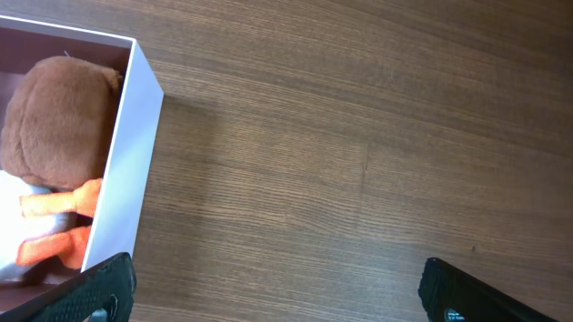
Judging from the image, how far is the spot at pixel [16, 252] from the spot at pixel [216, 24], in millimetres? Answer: 275 mm
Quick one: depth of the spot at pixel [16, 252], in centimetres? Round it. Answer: 20 cm
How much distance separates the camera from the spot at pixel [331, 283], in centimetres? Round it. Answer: 29 cm
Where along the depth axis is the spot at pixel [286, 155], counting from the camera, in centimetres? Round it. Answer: 31 cm
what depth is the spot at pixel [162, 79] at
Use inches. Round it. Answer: 12 in
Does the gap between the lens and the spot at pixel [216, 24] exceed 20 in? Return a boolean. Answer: False
